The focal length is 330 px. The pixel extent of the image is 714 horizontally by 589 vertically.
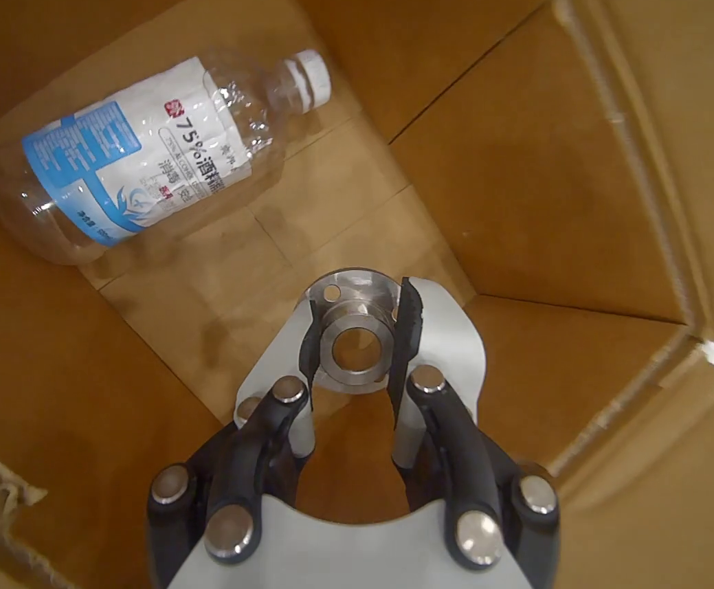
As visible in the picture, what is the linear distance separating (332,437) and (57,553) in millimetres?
164

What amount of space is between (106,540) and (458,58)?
237 millimetres

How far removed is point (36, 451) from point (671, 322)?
257 millimetres

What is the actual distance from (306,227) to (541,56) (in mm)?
166

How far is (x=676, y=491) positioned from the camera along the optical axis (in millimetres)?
101

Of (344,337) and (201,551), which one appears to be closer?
(201,551)

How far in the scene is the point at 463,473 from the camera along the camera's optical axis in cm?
6.4

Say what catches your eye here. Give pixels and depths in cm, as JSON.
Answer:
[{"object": "bottle", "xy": [141, 164], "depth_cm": 15.7}, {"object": "small steel flanged fitting", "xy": [353, 350], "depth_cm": 12.5}]

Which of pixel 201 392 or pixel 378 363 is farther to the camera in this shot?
pixel 201 392

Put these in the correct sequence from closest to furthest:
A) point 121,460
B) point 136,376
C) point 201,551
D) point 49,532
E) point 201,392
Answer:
1. point 201,551
2. point 49,532
3. point 121,460
4. point 136,376
5. point 201,392

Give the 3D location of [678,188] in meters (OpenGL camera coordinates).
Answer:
(0.116, 0.039, -0.112)

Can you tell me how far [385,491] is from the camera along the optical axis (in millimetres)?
165

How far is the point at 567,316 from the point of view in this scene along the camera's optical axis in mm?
192

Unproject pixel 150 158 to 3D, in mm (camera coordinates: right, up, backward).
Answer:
(-100, 65, -157)

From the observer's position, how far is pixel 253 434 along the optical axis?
74mm

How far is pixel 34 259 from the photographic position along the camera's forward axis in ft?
0.549

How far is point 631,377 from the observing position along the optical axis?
0.134m

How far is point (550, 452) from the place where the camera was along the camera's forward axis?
13.0cm
